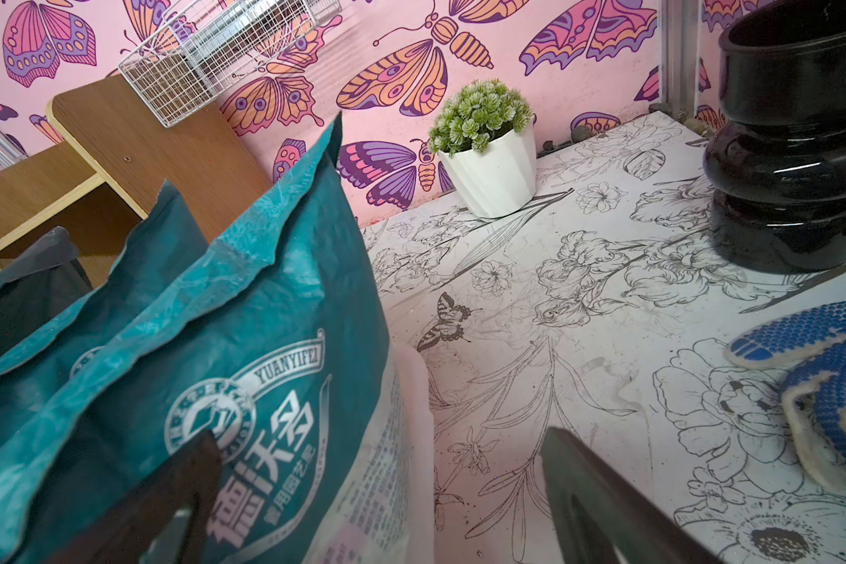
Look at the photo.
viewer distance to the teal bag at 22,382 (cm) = 13.0
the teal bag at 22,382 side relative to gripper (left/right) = left
